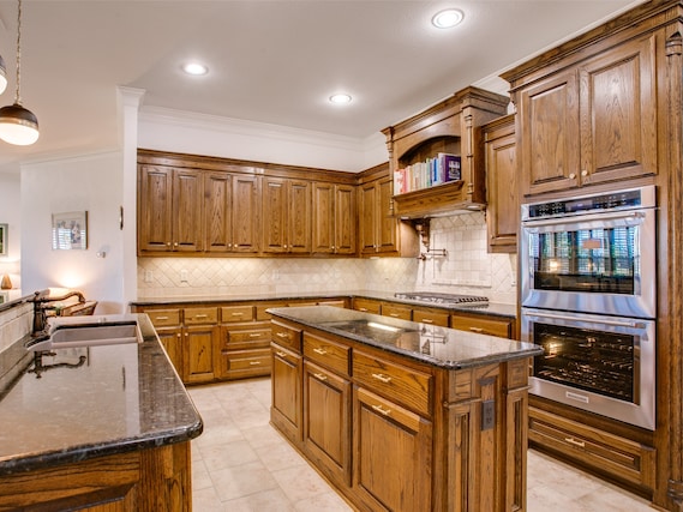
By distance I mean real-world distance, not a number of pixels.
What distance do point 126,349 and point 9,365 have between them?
1.28 ft

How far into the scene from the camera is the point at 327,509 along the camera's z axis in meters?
2.16

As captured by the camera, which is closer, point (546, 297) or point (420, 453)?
point (420, 453)

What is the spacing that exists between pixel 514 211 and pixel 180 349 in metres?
3.33

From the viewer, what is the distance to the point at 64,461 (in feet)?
2.67

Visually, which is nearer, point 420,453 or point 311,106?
point 420,453

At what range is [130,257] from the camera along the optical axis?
3993 mm

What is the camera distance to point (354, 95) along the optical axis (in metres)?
4.28

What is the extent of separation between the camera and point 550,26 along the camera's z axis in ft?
10.2

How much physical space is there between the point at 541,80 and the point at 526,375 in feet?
6.61

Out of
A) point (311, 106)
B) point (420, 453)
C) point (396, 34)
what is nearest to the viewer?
point (420, 453)

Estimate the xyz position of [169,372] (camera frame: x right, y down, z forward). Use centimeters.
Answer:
(-57, 39, 137)

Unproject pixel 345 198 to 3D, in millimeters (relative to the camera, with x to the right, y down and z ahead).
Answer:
(42, -742, 5384)

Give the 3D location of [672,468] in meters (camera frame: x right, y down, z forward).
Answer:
(1.67, 1.08, 2.17)

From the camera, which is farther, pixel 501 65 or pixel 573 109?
pixel 501 65

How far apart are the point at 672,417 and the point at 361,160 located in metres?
4.54

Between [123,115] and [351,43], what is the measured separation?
2.40 meters

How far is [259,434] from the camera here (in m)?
3.06

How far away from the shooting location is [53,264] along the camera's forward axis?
654 cm

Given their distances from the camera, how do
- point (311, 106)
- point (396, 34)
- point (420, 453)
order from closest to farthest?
point (420, 453) < point (396, 34) < point (311, 106)

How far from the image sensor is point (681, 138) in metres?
2.18

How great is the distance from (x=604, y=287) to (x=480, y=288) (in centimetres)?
168

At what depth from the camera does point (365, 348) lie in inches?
79.6
